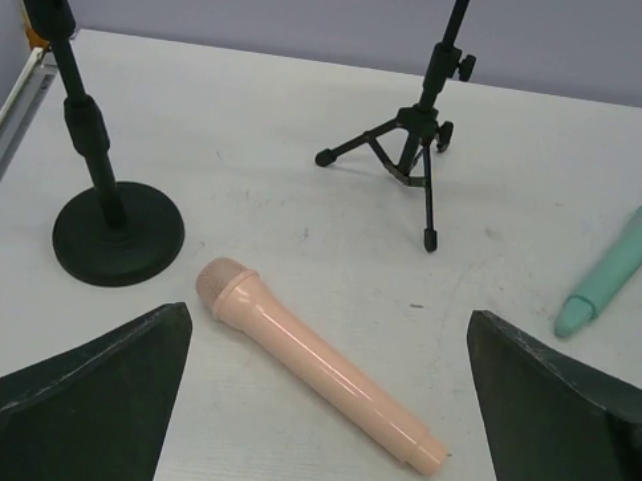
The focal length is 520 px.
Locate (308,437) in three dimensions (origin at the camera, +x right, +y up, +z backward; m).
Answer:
(-0.009, -0.148, -0.387)

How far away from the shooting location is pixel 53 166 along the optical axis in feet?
1.69

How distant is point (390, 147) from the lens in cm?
59.3

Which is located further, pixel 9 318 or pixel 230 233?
pixel 230 233

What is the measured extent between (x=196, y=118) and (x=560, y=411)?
552 mm

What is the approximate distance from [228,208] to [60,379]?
16.75 inches

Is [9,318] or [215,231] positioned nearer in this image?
[9,318]

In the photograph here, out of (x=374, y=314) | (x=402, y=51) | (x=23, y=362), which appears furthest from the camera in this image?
(x=402, y=51)

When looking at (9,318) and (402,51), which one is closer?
(9,318)

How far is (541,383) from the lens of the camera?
9.1cm

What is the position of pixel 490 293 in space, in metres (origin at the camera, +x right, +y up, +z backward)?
(0.161, -0.050, -0.488)

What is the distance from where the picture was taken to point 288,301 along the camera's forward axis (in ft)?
1.50

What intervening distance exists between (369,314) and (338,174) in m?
0.17

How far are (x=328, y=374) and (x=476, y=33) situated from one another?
1.587 feet

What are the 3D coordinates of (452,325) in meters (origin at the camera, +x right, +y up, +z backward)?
(0.119, -0.076, -0.462)

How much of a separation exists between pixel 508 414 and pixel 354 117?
1.763ft

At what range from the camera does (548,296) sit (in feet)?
1.62

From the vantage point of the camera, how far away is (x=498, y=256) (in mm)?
516

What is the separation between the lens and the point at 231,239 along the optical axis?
19.26 inches

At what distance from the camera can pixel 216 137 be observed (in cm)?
56.8

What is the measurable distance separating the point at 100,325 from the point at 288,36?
1.393 feet

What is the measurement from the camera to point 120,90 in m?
0.59

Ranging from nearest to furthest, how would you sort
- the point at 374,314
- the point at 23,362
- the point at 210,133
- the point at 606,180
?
the point at 23,362
the point at 374,314
the point at 210,133
the point at 606,180
